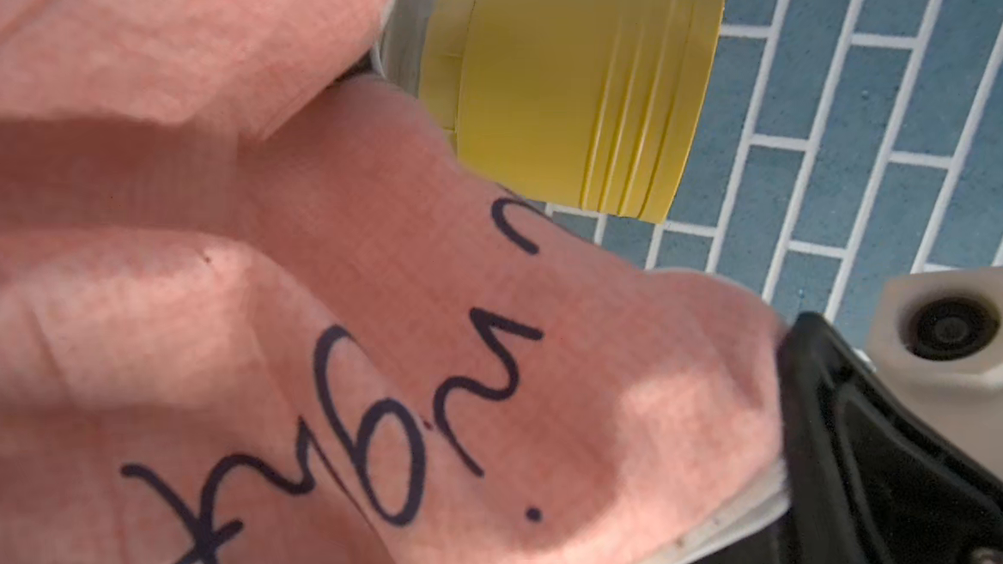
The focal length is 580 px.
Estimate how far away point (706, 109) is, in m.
0.40
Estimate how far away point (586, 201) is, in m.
0.30
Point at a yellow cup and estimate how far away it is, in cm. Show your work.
Location: (563, 68)
Edge pixels: (423, 50), (703, 100)
Span in the image = √((703 - 423)² + (100 - 50)²) = 284 px
Real span ≈ 13.3 cm
Depth = focal length × real span / span in the image = 580 × 13.3 / 284 = 27.2 cm
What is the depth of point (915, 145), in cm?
36.9
